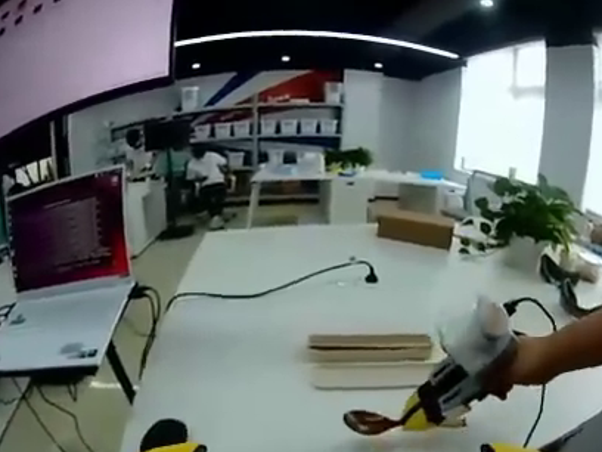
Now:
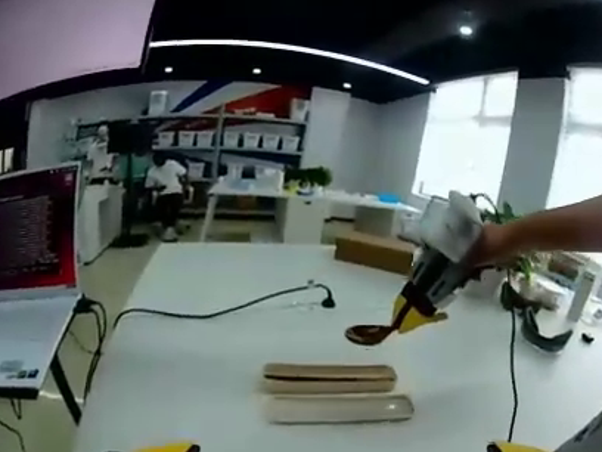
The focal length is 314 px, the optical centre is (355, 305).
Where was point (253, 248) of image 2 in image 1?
[296, 231]
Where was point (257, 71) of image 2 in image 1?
[286, 59]
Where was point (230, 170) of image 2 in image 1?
[271, 157]
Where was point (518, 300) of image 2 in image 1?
[557, 272]
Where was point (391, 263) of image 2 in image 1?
[433, 238]
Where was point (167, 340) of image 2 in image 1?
[217, 319]
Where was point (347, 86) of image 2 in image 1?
[378, 66]
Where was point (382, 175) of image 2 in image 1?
[423, 152]
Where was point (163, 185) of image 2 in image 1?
[204, 176]
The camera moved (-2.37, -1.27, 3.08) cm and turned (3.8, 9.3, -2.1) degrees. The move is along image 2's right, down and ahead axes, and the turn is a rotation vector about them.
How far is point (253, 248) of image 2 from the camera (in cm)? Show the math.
Same point in image 1: (296, 231)
Lens distortion: too large to triangulate
Depth: about 117.2 cm
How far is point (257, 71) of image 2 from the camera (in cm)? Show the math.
Same point in image 1: (286, 59)
Lens distortion: too large to triangulate
Depth: about 459.5 cm
